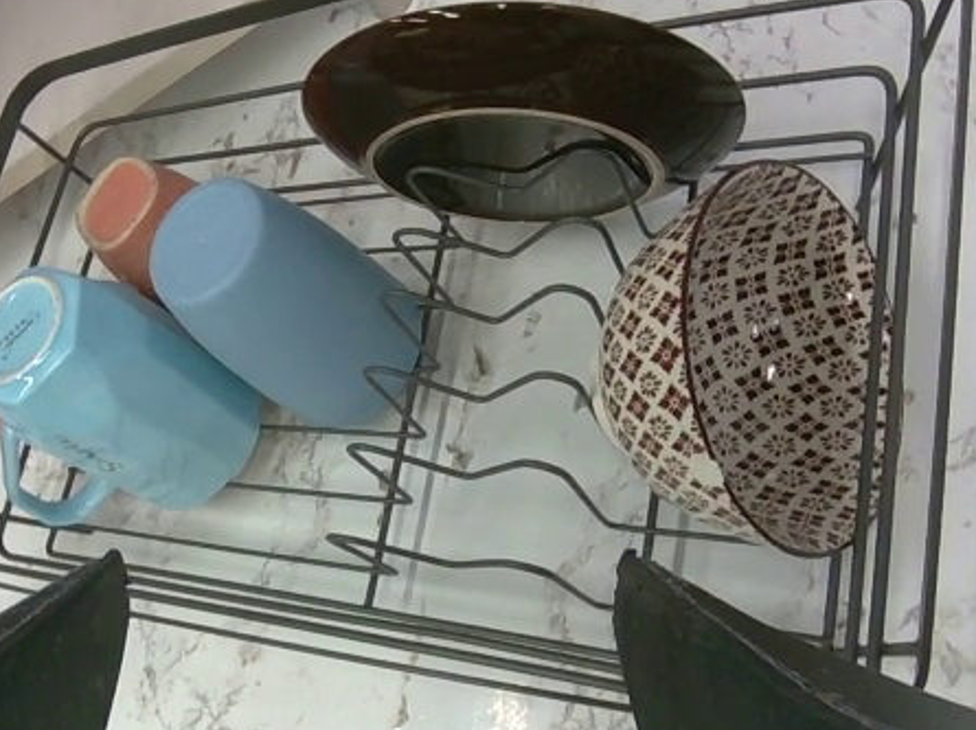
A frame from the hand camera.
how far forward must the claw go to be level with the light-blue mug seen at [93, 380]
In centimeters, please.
15.5 centimeters

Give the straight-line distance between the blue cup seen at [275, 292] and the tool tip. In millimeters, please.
180 millimeters

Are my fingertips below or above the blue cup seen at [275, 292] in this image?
below

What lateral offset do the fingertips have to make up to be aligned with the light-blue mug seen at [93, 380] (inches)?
4.2 inches left

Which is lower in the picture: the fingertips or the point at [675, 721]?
the point at [675, 721]

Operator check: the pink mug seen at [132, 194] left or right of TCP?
left

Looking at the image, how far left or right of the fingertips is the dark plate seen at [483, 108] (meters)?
0.036 meters right

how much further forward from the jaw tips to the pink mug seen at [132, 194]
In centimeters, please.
23.9 centimeters

